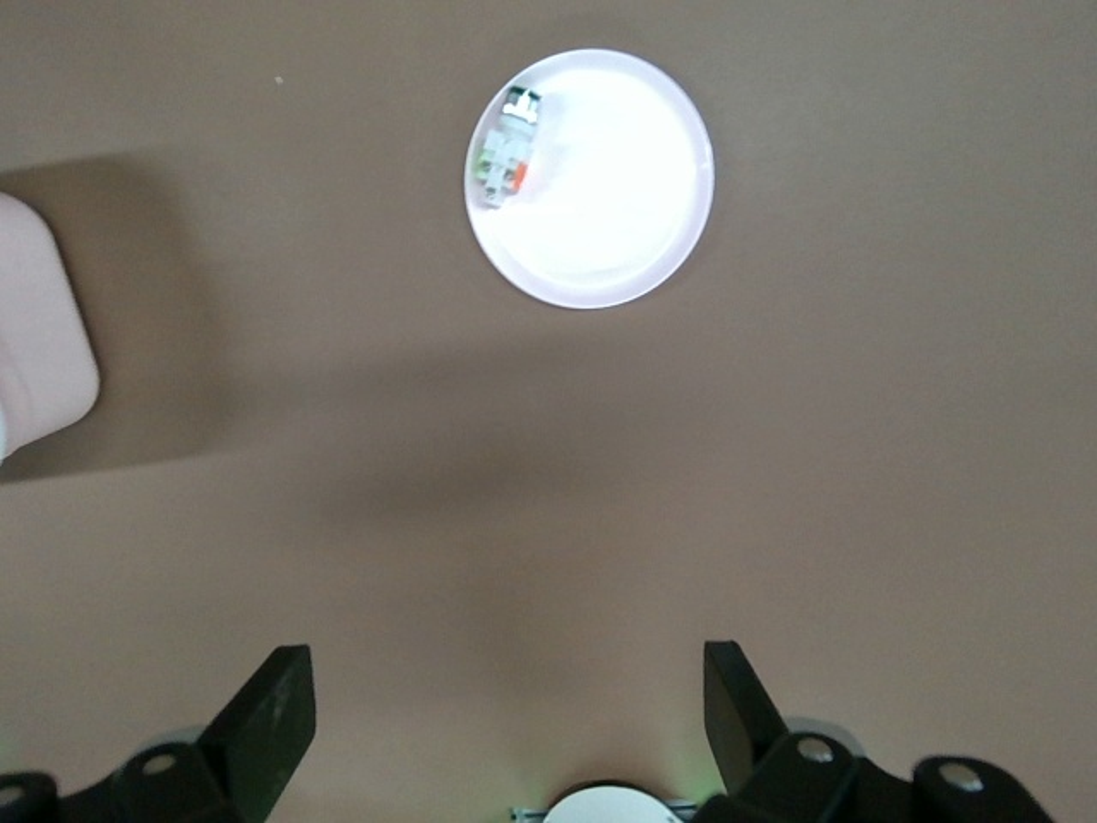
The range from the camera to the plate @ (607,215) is 51.4 cm.
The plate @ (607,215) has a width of 18.6 cm.
